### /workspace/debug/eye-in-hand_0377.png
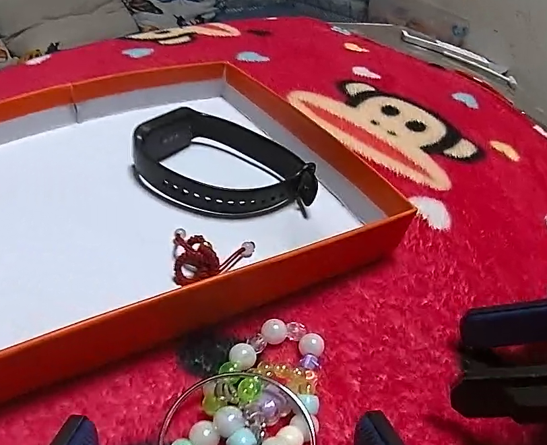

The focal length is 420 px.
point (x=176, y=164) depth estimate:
23.4 cm
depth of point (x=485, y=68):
61.5 cm
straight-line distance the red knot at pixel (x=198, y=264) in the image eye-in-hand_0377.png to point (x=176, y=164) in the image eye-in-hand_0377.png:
8.8 cm
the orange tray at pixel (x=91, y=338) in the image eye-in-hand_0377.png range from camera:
11.6 cm
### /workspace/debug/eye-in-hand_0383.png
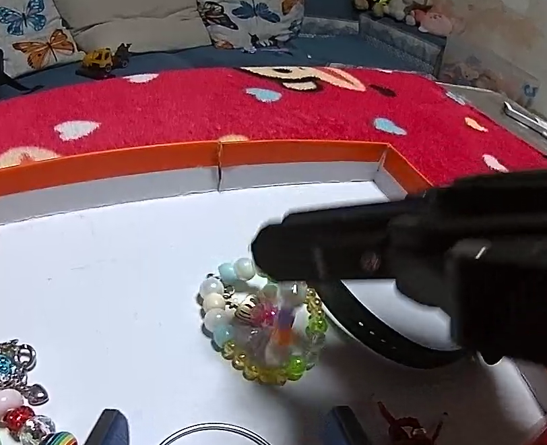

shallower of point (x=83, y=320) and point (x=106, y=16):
point (x=83, y=320)
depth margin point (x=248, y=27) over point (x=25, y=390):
157.9 cm
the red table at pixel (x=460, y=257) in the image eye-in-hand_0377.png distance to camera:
21.8 cm
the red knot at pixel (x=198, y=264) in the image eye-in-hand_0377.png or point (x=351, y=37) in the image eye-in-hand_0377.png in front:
the red knot at pixel (x=198, y=264) in the image eye-in-hand_0377.png
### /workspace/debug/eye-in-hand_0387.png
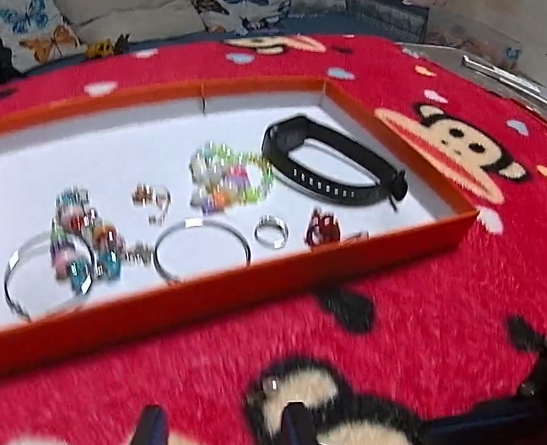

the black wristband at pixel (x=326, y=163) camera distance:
30.4 cm
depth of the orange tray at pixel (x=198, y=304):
17.6 cm
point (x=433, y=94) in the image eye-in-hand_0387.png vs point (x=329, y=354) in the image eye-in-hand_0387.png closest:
point (x=329, y=354) in the image eye-in-hand_0387.png
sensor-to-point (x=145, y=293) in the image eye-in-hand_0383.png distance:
16.4 cm
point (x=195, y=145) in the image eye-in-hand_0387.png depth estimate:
29.1 cm
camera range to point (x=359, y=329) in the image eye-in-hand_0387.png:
19.5 cm
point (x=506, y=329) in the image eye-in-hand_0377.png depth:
15.6 cm
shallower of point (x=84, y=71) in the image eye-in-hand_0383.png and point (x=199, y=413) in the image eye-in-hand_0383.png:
point (x=199, y=413) in the image eye-in-hand_0383.png
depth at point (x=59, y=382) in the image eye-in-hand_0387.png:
14.9 cm
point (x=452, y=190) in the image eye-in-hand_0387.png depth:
26.2 cm
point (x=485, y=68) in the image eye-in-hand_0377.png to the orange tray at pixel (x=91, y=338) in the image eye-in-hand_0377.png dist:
72.4 cm
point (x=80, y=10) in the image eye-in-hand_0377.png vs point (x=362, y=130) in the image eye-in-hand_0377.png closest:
point (x=362, y=130) in the image eye-in-hand_0377.png
